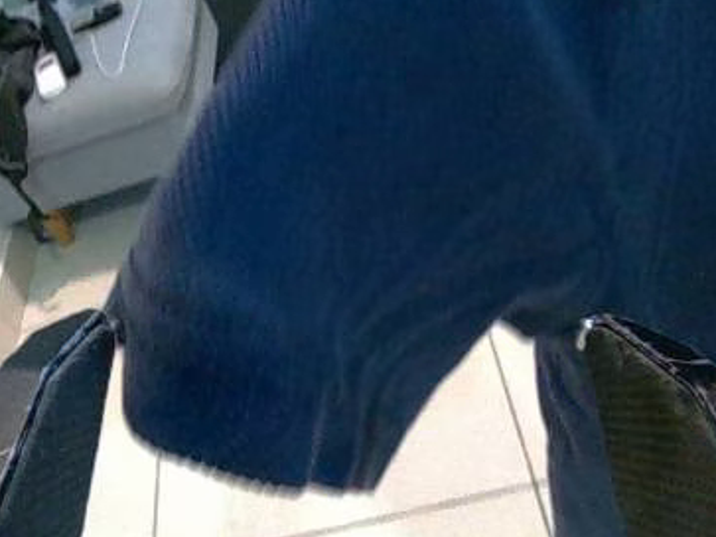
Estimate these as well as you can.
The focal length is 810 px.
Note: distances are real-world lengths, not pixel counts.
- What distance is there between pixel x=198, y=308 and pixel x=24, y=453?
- about 3.4 centimetres
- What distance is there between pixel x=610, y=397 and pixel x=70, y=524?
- about 6.9 centimetres
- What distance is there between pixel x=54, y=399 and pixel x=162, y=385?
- about 2.6 centimetres
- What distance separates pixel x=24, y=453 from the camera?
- about 7.7 centimetres
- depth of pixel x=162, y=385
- about 10.9 centimetres
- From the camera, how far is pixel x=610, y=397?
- about 10.8 centimetres
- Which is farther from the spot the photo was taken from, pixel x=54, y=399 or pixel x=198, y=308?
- pixel x=198, y=308
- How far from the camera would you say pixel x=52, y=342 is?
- about 9.2 centimetres
